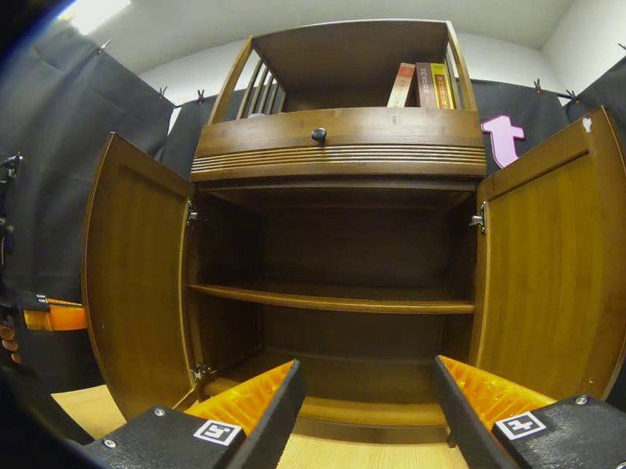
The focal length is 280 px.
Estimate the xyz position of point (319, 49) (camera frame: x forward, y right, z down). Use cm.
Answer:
(70.5, -1.0, -67.5)

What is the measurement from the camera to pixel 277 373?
12.8 cm

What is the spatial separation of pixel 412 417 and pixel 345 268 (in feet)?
1.744

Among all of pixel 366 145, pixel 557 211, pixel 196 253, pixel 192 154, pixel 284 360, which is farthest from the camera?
pixel 192 154

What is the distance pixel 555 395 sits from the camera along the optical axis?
0.463ft

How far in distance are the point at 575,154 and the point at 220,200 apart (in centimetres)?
67.9

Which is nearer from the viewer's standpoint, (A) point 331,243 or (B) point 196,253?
(B) point 196,253

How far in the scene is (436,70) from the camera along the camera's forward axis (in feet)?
1.982

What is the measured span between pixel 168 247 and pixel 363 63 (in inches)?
33.51

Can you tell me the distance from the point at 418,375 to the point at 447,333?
0.169 metres

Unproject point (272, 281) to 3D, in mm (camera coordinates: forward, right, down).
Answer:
(779, -119, 153)

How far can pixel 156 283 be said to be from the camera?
444 millimetres

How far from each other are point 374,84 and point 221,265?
878 millimetres

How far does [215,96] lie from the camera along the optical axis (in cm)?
115.6

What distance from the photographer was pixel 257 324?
878 millimetres

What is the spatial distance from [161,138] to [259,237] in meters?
0.839

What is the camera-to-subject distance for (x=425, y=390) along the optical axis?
55.9 cm

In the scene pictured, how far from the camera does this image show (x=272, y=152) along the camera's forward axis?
0.496m

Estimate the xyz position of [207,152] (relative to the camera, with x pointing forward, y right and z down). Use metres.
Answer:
(0.538, -0.233, -0.194)

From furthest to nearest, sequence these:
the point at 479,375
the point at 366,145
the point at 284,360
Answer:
the point at 284,360 > the point at 366,145 > the point at 479,375

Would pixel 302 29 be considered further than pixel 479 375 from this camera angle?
Yes

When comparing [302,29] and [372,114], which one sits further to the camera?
[302,29]

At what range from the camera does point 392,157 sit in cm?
42.9
